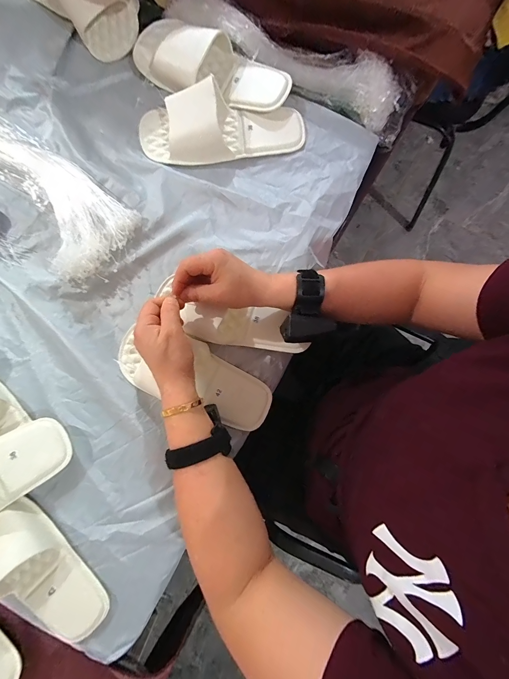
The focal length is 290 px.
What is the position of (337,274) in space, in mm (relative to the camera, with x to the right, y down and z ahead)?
(108, -85, 372)

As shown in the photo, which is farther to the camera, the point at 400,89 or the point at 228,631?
the point at 400,89

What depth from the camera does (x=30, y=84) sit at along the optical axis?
49.0cm

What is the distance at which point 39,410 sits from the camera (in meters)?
0.42

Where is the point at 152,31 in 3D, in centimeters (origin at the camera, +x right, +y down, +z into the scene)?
(-17.3, -52.1, 48.5)

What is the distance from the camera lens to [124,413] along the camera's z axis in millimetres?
407

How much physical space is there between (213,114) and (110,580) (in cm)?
68.2

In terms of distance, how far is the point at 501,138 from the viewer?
129.9 centimetres

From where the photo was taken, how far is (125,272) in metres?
0.45

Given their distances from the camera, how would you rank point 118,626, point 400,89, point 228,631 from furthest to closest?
point 400,89, point 118,626, point 228,631

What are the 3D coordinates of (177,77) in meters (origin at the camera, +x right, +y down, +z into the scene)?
(-0.128, -0.436, 0.476)

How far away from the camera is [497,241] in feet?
3.92

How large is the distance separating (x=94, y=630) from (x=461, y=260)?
1.51 m

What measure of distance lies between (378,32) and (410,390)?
0.54m

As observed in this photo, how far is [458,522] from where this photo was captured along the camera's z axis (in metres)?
0.20

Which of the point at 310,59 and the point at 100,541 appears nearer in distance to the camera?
the point at 100,541

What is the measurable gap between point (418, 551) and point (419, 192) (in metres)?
1.43

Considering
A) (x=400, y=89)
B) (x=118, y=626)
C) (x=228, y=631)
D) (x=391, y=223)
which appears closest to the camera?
(x=228, y=631)

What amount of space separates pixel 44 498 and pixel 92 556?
0.10 metres

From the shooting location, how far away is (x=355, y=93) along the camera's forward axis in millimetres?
484

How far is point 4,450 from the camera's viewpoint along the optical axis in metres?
0.38

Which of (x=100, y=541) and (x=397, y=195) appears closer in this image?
(x=100, y=541)

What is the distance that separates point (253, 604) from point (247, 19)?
0.82 meters
